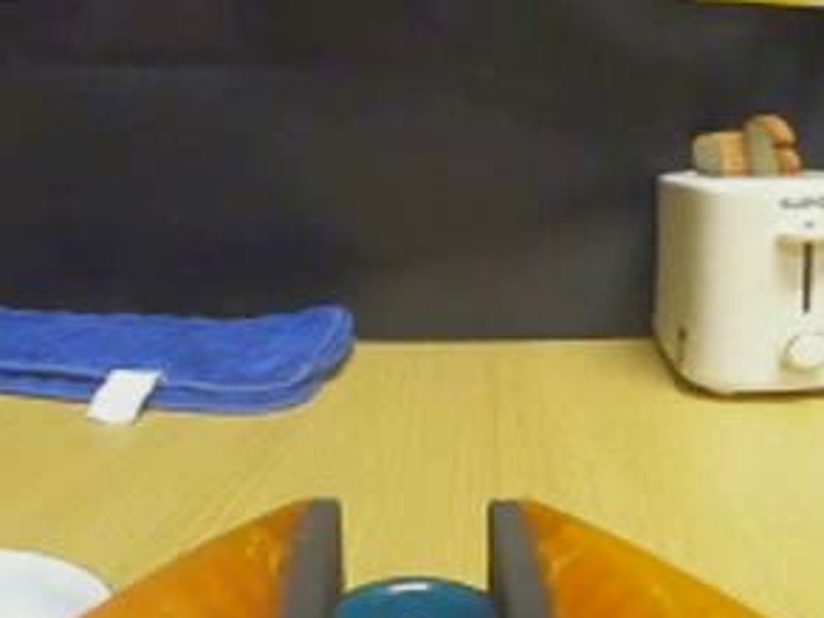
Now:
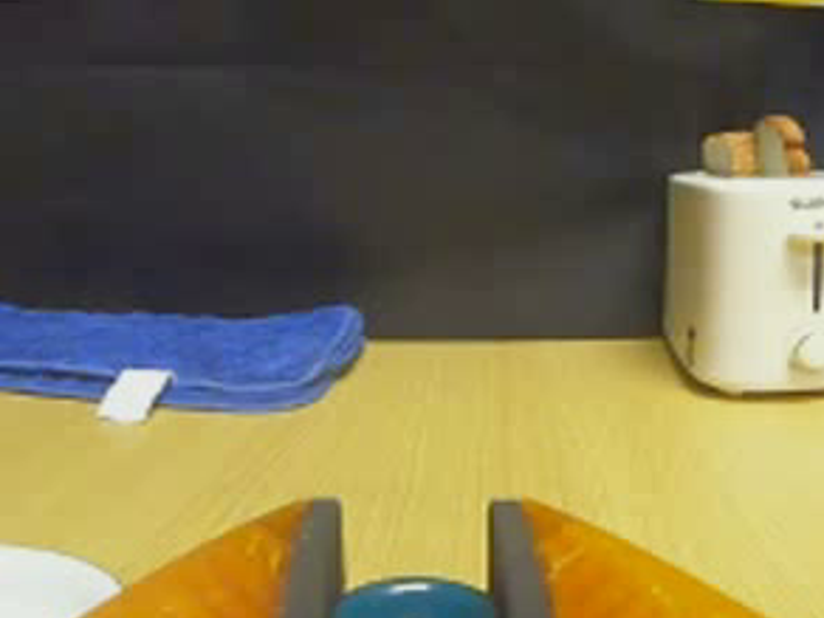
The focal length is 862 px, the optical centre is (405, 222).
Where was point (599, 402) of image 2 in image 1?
[590, 402]
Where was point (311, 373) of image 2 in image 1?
[301, 374]
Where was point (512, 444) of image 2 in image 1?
[502, 444]
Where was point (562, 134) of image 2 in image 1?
[552, 133]
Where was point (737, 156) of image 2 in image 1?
[727, 156]
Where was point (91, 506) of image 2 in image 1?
[83, 507]
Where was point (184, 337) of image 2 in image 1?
[174, 337]
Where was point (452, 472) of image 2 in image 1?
[444, 472]
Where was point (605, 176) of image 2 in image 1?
[593, 176]
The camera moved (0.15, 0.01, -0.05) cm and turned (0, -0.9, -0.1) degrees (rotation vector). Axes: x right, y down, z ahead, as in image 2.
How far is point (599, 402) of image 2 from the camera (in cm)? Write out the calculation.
Same point in image 1: (590, 402)
Lens distortion: too large to triangulate
Estimated depth ≈ 50.6 cm
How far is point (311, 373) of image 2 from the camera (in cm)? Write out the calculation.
Same point in image 1: (301, 374)
Lens distortion: too large to triangulate
Estimated depth ≈ 53.9 cm
